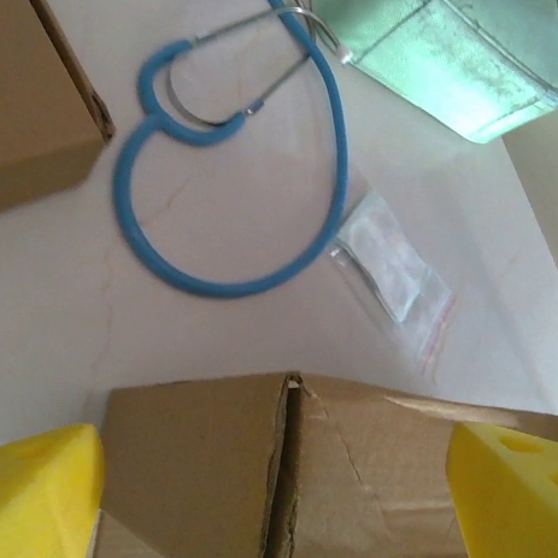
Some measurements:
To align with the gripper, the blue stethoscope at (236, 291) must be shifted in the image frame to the right.
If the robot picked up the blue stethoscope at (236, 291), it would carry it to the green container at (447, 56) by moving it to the right in the frame.
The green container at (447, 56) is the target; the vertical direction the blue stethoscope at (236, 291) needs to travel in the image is up.
